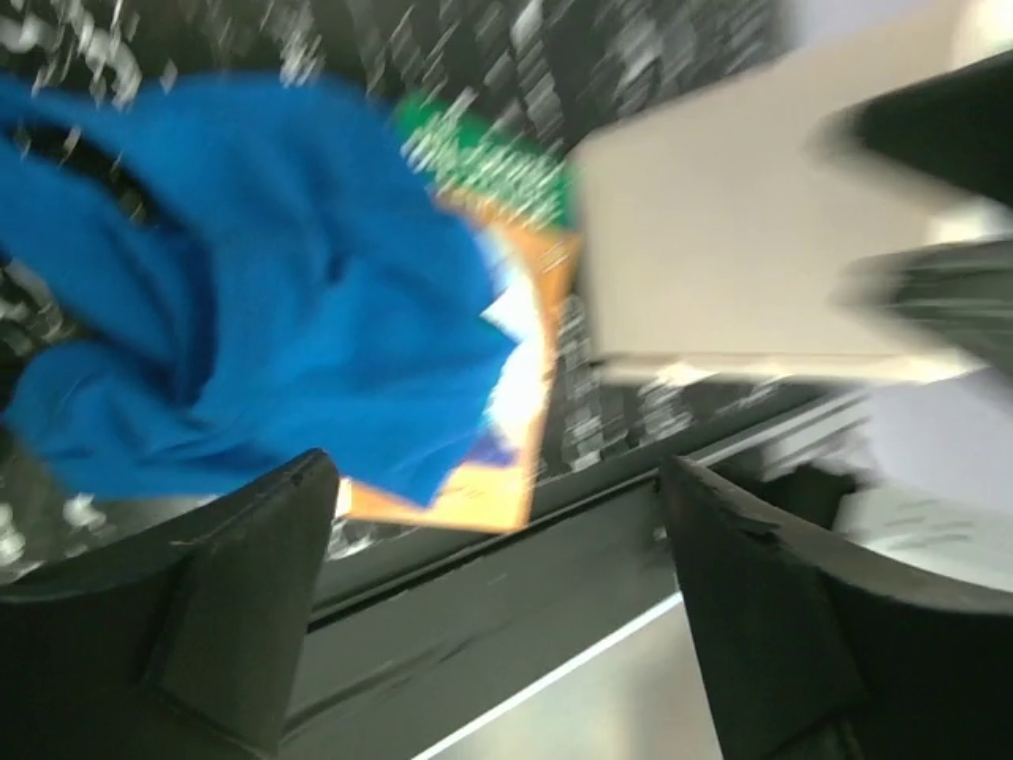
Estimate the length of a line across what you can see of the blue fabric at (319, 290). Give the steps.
Physical size ~ 20.9 cm
Edge pixels: (53, 290), (491, 290)
Size in pixels = 491 - 53 = 438 px
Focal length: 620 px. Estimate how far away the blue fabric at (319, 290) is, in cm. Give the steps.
Depth = focal length * physical size / size in pixels = 620 * 20.9 / 438 = 29.6 cm
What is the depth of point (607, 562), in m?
0.532
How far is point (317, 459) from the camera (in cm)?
13.7
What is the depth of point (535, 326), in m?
0.401
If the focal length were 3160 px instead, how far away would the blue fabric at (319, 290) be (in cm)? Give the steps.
Depth = focal length * physical size / size in pixels = 3160 * 20.9 / 438 = 150.8 cm
